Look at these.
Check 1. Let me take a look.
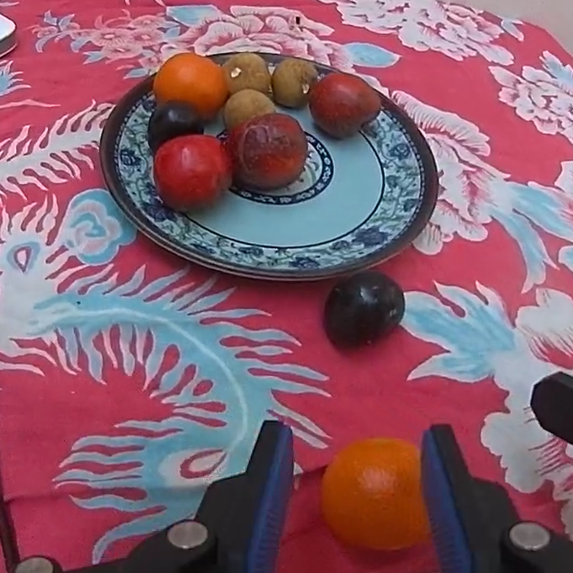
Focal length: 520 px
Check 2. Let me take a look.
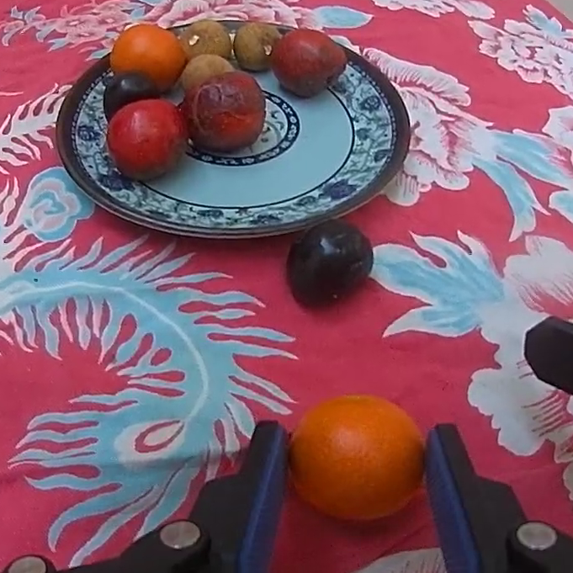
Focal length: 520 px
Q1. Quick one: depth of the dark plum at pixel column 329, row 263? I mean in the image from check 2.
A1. 15.6 cm

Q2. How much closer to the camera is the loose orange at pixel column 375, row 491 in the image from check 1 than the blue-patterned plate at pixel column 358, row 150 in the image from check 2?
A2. 8.1 cm

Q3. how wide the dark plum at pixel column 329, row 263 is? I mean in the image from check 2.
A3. 2.9 cm

